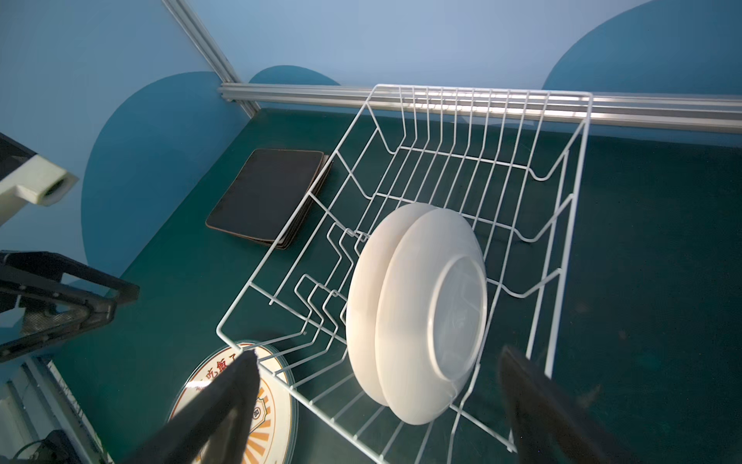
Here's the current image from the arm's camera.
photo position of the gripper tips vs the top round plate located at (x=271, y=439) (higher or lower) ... Higher.
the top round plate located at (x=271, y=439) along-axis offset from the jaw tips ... 11.4 centimeters.
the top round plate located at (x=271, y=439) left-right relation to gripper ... Left.
